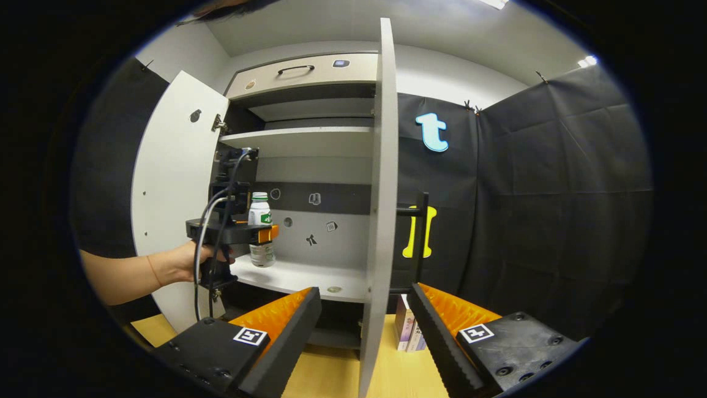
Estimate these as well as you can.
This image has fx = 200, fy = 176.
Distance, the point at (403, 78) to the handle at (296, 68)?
98.8 cm

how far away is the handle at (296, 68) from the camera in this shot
45.8 cm

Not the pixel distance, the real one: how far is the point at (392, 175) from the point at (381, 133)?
4.5 cm

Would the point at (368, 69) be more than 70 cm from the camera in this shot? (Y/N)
N

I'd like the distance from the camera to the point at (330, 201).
72.6 cm

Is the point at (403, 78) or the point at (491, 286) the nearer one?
The point at (491, 286)

